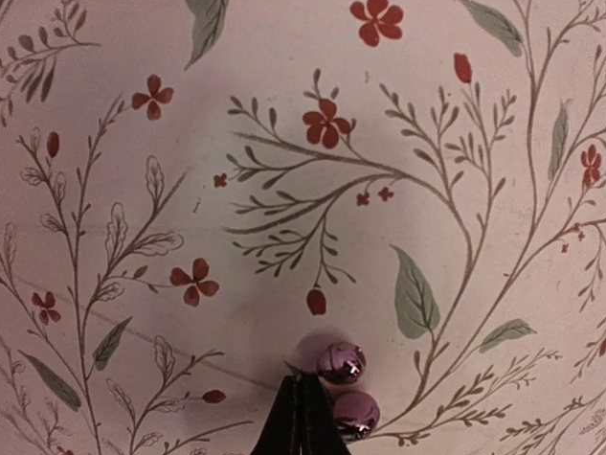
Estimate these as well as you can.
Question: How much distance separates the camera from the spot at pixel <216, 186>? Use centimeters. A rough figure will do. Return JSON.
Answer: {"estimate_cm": 9}

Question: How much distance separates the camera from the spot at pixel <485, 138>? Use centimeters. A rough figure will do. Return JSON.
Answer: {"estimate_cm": 9}

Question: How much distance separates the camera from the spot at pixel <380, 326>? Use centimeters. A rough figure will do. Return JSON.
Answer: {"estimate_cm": 10}

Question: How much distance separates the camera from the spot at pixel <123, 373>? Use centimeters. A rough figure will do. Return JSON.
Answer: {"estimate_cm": 10}

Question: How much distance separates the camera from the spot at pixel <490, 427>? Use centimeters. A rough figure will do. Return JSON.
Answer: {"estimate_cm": 11}

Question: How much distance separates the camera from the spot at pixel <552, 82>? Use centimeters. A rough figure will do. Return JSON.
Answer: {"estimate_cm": 8}

